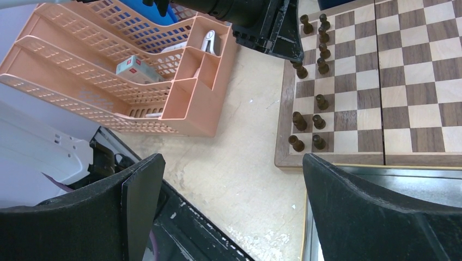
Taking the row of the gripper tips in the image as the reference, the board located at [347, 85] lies above it.
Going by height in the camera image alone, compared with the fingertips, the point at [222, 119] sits higher.
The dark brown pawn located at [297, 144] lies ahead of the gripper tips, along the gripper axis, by 114 mm.
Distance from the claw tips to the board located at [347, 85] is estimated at 270 mm.
